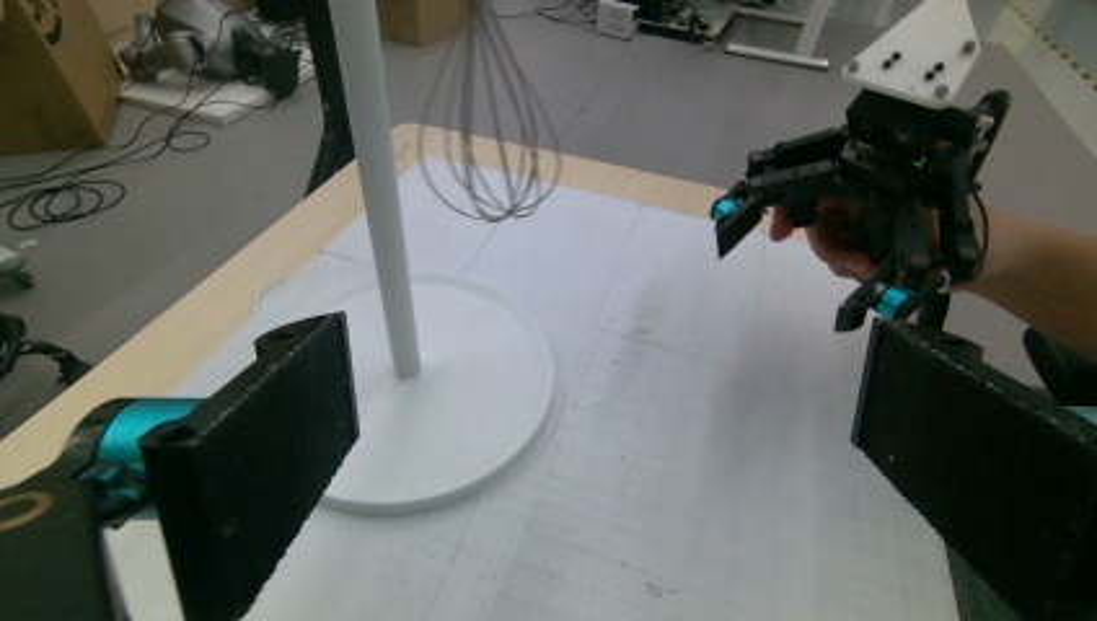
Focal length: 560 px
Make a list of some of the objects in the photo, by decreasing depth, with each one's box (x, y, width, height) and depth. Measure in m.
cardboard box: [0, 0, 122, 153], 1.654 m
white round base stand: [256, 277, 300, 238], 0.389 m

